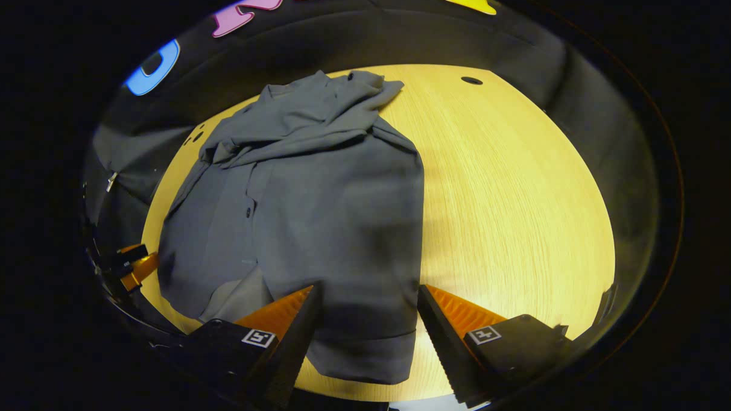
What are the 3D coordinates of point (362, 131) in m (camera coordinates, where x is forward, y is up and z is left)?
(0.241, 0.113, 0.004)

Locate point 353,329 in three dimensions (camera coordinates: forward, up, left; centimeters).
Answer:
(14.6, -13.1, 1.1)

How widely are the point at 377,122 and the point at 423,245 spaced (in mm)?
205

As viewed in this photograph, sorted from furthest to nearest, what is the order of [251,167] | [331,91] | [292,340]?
1. [331,91]
2. [251,167]
3. [292,340]

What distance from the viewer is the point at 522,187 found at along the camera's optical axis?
0.191 meters

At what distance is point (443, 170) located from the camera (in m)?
0.223

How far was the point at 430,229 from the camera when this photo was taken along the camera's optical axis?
0.191 metres

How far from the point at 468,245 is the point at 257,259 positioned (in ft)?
0.792

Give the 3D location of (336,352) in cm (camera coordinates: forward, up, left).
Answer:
(13.4, -16.1, 2.8)

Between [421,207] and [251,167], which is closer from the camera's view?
[421,207]

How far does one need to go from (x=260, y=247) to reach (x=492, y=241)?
26.8 centimetres

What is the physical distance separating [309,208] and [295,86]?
1.519ft

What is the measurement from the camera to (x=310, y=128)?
0.904ft

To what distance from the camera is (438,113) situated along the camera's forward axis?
0.907 feet

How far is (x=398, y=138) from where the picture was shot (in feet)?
0.816

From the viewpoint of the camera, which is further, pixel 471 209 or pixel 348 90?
pixel 348 90

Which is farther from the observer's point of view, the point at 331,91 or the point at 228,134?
the point at 331,91

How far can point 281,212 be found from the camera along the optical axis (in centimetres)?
23.2

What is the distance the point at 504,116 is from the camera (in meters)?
0.252

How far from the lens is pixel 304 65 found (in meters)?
0.399

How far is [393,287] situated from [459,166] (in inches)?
7.12

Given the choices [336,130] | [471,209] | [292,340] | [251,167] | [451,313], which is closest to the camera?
[292,340]

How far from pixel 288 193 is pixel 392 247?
0.513 feet
